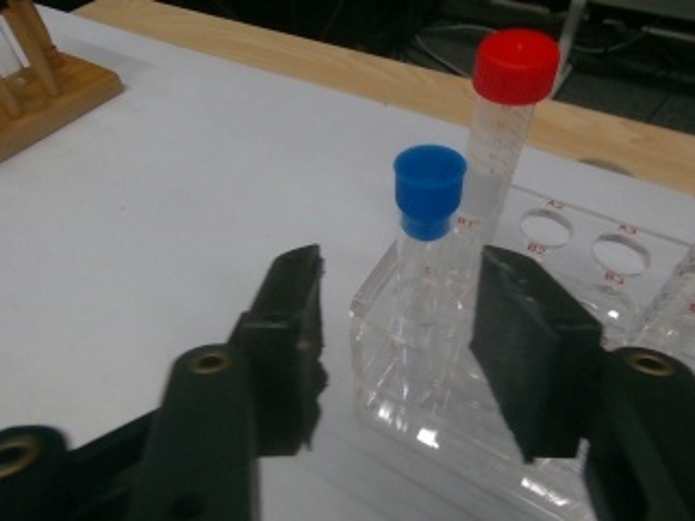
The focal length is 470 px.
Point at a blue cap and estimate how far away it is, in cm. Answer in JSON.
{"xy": [428, 166], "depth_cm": 10.7}
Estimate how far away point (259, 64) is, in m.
0.420
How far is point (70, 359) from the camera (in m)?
0.209
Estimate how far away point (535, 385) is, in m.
0.075
